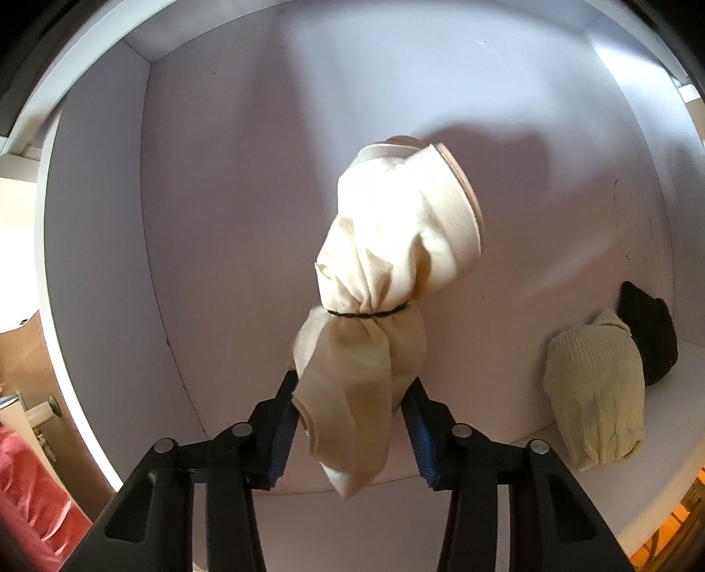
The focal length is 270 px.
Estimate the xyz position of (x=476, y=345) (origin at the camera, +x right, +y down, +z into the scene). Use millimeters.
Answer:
(72, 23, 143)

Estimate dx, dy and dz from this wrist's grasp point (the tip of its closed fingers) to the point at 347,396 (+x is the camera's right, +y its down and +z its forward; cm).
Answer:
(-0.1, -0.6, -4.8)

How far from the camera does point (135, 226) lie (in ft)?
0.42

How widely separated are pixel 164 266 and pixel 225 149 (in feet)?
0.27

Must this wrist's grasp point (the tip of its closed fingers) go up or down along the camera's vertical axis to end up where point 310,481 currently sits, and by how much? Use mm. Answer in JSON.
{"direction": "down", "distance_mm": 89}

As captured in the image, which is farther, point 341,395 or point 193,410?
point 193,410

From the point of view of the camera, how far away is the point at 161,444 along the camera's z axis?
0.203 ft

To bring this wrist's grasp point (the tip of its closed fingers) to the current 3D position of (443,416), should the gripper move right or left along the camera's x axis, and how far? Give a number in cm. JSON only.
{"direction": "right", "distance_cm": 3.2}

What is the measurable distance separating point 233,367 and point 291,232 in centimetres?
8.4

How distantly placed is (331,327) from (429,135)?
0.12m

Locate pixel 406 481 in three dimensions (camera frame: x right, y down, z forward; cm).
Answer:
(4.0, 12.3, 15.8)

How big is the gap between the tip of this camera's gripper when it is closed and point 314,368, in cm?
4.7

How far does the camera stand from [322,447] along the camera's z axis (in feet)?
0.28

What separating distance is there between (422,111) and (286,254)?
0.11 metres

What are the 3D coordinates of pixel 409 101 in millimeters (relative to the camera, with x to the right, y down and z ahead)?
(34, -119, 122)

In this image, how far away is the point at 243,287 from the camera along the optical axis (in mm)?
140

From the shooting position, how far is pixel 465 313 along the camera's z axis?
0.460ft

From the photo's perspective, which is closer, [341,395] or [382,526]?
[341,395]

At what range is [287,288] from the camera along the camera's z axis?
139mm

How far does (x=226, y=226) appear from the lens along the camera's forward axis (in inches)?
5.34

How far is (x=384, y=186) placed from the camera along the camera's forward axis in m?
0.08

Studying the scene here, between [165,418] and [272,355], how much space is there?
88 millimetres

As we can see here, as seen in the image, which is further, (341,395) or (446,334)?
(446,334)

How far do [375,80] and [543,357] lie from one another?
0.672ft

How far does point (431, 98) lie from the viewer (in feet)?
0.40
